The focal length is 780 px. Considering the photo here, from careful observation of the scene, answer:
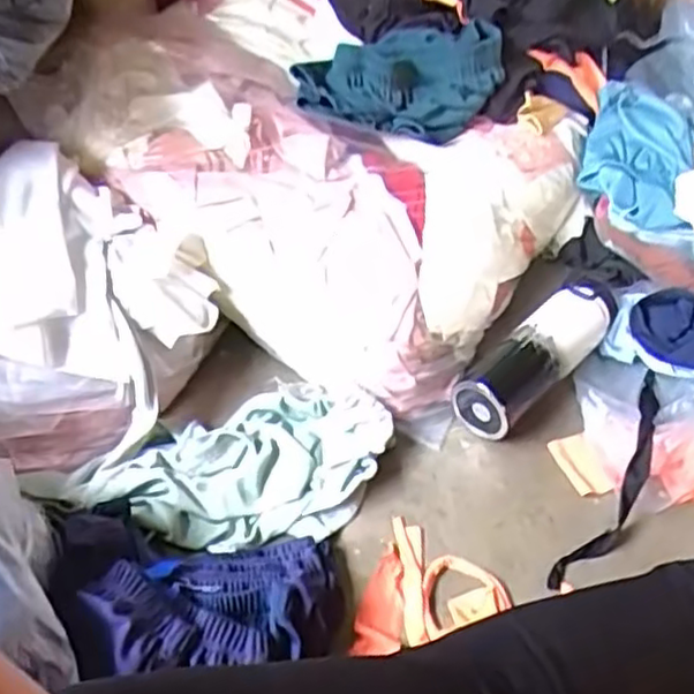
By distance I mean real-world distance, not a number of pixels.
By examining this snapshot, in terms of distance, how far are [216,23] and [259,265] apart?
0.379 metres

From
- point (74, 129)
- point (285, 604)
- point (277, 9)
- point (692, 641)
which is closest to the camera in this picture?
point (692, 641)

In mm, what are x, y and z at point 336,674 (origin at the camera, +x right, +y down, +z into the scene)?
(-7, 203, 485)

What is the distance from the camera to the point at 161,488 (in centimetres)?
79.0

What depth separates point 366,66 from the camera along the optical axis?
991 mm

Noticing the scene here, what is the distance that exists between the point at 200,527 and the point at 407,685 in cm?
34.2

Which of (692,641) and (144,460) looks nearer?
(692,641)

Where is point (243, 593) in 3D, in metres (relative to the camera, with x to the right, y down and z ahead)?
(-0.089, 0.212, 0.675)

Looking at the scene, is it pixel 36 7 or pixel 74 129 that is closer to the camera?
pixel 36 7

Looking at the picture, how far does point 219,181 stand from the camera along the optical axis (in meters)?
0.869

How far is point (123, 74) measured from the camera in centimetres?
89.6

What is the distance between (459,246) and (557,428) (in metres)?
0.239

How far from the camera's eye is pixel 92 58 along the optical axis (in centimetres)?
92.8

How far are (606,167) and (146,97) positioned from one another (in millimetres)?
592

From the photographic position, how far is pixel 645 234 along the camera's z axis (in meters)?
1.024

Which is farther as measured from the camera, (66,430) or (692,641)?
(66,430)

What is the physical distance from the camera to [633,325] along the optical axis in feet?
3.213

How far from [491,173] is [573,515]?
0.442m

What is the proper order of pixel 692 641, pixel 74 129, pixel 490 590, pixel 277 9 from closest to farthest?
pixel 692 641
pixel 490 590
pixel 74 129
pixel 277 9

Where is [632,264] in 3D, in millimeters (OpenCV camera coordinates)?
(385, -111, 1060)

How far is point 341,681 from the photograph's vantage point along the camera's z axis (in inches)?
19.04

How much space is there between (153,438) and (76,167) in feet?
1.008

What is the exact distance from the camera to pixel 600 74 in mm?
1120
